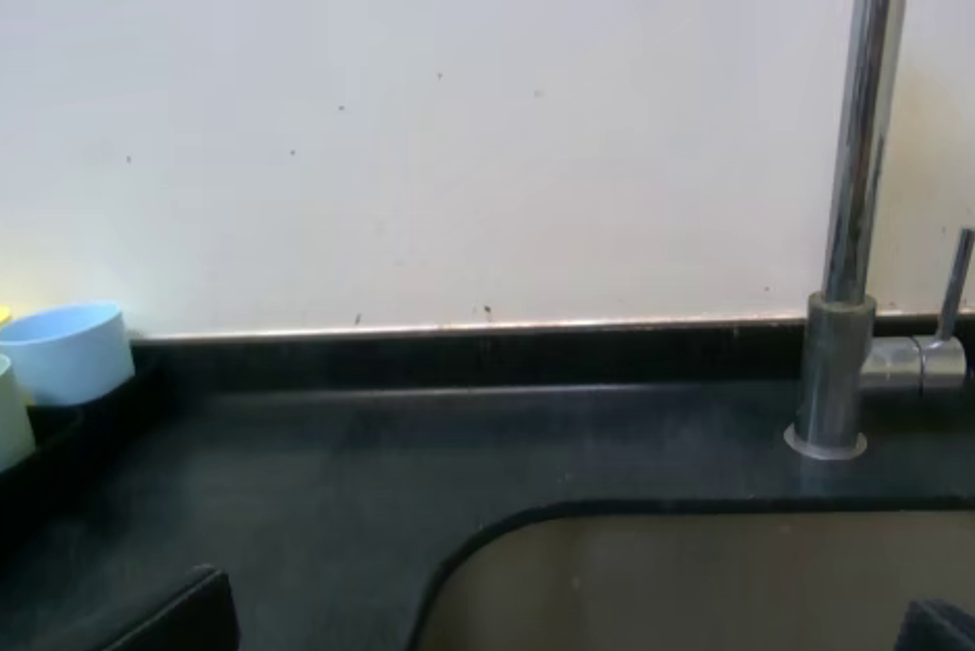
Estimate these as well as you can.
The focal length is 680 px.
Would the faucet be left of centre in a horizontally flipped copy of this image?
yes
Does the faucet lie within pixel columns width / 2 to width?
yes
